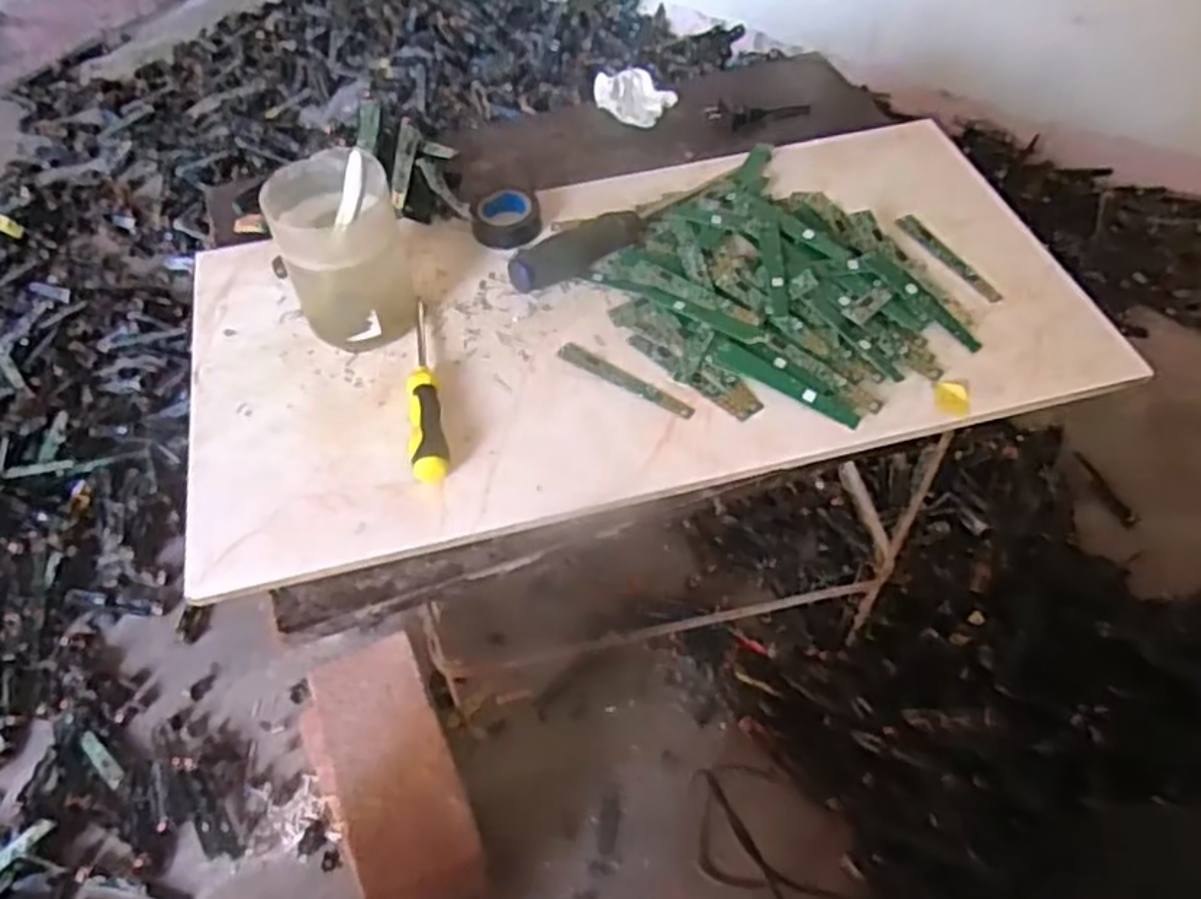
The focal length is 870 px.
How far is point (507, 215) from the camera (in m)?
0.625
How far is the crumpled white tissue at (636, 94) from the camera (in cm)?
75.1
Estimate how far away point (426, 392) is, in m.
0.537
